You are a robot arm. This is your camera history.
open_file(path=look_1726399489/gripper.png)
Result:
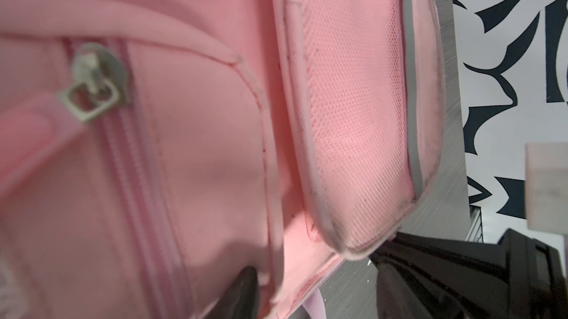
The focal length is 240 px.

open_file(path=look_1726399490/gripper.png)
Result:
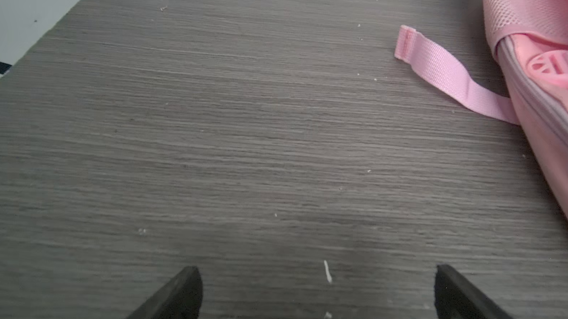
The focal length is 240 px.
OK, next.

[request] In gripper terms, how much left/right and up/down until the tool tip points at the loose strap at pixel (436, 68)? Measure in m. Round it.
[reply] 0.10 right / 0.05 up
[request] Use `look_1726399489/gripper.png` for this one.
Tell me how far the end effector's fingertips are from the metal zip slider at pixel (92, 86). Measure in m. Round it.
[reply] 0.09
